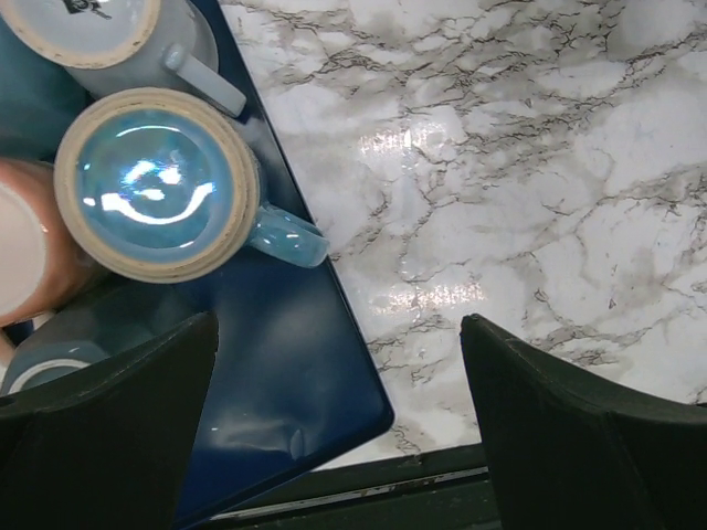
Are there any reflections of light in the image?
Yes, bright reflections show on the marbled surface and on the base of a mug.

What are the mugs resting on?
The mugs are resting on a dark blue tray.

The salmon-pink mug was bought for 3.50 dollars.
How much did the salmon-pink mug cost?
3.50 dollars

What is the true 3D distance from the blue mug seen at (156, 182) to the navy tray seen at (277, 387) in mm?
Somewhere around 191 mm.

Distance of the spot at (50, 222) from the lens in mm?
205 mm from the camera.

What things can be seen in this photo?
Upside-down mugs, a navy tray, a marbled surface and dark gripper jaws

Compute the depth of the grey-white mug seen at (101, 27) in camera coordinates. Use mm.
Around 187 mm.

